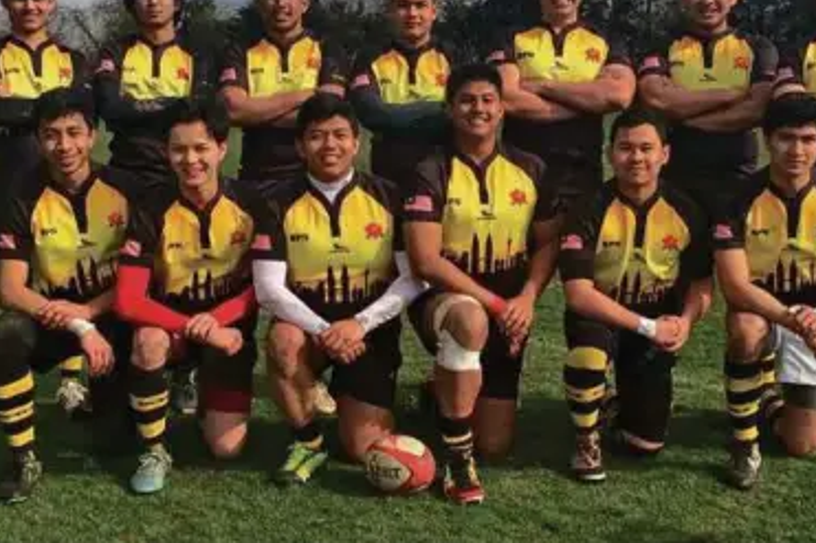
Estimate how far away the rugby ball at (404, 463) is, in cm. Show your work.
Edges: (364, 463), (436, 463)
True span across the line of sight ≈ 28.4 cm
Span in the image = 436 - 364 = 72 px
Focal length ≈ 1100 px
Distance from the camera = focal length · true span / span in the image = 1100 · 28.4 / 72 = 433.9 cm
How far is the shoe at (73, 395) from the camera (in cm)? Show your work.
Edges: (73, 378), (73, 416)
True span across the line of sight ≈ 19.3 cm
Span in the image = 416 - 378 = 38 px
Distance from the camera = focal length · true span / span in the image = 1100 · 19.3 / 38 = 558.7 cm
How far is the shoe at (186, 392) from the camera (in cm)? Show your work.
Edges: (183, 369), (186, 415)
True span across the line of sight ≈ 23.7 cm
Span in the image = √((186 - 183)² + (415 - 369)²) = 46 px
Distance from the camera = focal length · true span / span in the image = 1100 · 23.7 / 46 = 566.7 cm
